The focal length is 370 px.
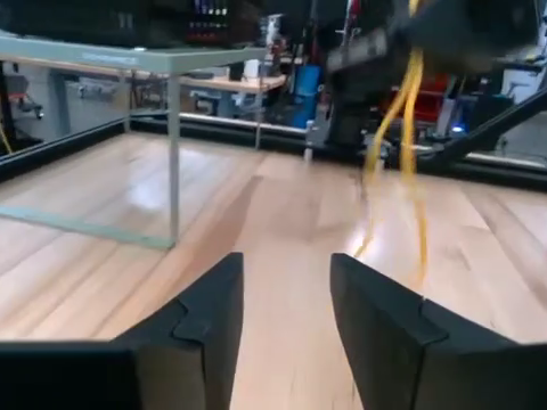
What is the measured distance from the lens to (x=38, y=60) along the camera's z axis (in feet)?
0.850

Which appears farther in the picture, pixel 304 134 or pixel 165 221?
pixel 304 134

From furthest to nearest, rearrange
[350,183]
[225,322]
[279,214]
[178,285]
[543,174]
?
[543,174] > [350,183] > [279,214] > [178,285] > [225,322]

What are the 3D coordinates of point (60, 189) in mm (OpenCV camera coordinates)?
(-232, -17, 389)

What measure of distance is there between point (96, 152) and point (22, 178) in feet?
0.394

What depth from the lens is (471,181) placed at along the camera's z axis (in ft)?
1.824

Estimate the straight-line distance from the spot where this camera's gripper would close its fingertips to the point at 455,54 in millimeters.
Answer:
149

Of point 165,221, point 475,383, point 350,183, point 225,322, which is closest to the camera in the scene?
point 475,383

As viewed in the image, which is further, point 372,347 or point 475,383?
point 372,347

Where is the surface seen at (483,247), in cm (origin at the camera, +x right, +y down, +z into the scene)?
(20.5, 4.2, 36.9)

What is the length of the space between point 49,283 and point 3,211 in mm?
131

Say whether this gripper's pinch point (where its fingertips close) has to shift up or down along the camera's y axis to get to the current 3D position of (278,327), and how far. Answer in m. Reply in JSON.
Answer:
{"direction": "down", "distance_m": 0.059}

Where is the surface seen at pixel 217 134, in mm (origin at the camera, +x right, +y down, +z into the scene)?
(-94, -115, 604)

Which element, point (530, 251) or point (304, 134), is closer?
point (530, 251)

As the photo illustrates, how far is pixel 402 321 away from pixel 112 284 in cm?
23.9

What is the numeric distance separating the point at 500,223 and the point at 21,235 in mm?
489

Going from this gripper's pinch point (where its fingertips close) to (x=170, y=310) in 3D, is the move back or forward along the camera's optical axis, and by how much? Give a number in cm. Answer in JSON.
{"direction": "back", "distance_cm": 4.0}

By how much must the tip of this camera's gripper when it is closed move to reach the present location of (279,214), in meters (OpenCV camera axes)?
(0.001, -0.010, 0.280)

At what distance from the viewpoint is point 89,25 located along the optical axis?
0.276 metres

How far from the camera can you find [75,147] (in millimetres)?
498

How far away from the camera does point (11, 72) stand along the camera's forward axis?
240.4cm

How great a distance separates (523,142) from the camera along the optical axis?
3559mm

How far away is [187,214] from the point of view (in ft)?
1.208

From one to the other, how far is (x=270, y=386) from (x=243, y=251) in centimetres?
13.6

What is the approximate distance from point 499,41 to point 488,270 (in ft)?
0.703

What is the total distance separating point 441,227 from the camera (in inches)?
15.85

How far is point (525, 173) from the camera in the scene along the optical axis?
557mm
